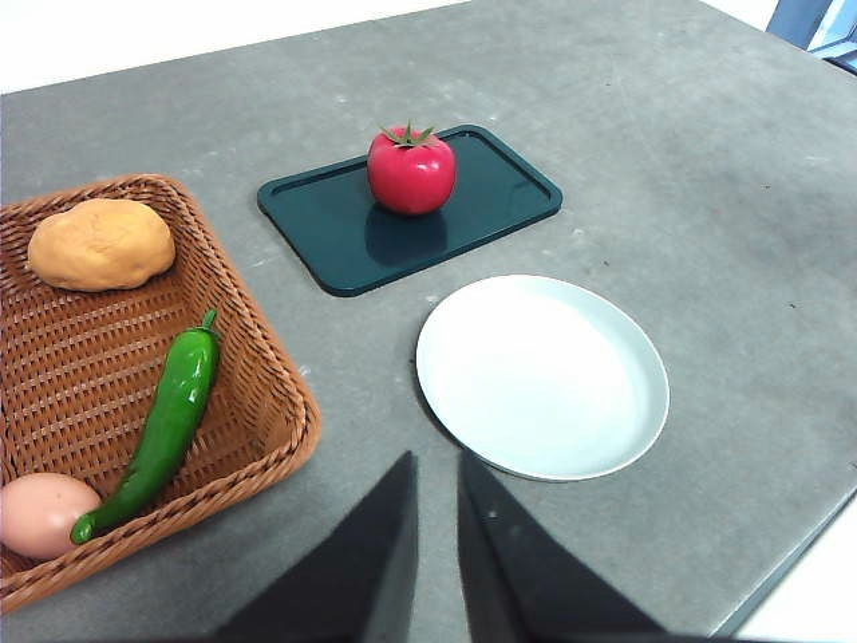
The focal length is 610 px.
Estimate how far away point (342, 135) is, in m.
0.657
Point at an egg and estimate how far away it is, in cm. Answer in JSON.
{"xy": [40, 512], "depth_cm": 31.5}
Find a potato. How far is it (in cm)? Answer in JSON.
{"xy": [101, 244], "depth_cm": 42.0}
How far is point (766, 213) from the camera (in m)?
0.641
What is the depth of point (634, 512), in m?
0.401
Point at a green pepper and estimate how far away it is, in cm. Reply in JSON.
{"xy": [168, 422], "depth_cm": 36.7}
